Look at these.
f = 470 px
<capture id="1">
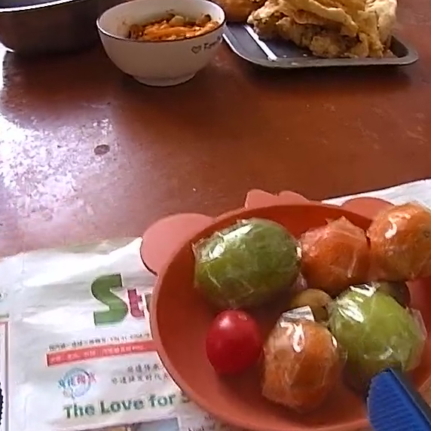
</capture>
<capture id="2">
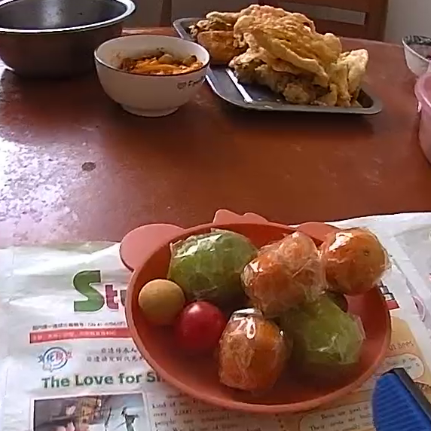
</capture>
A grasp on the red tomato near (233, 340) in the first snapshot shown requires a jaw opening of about 2.7cm.
